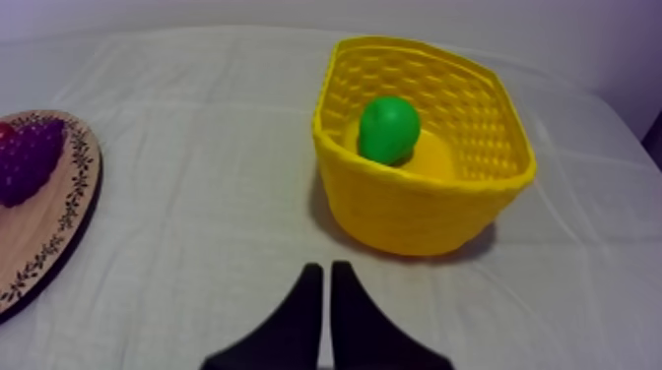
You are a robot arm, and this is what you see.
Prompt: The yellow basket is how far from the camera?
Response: around 15.3 inches

